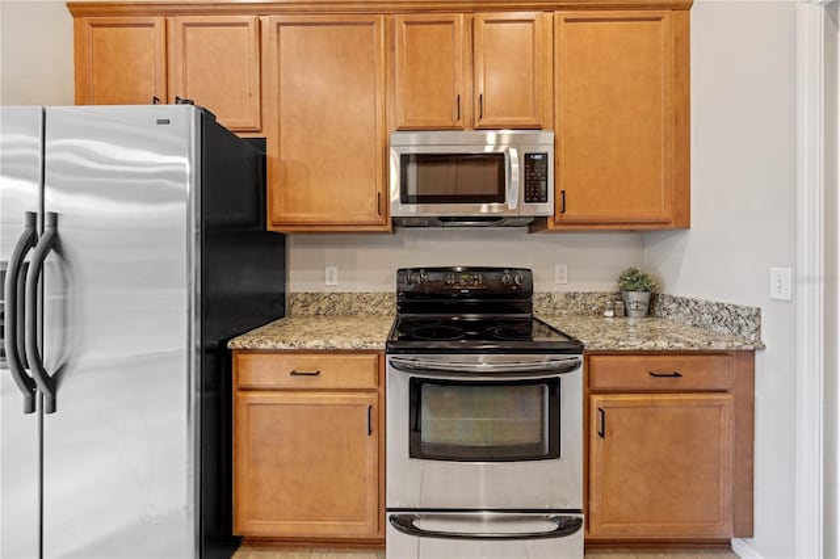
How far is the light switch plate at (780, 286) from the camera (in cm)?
169.4
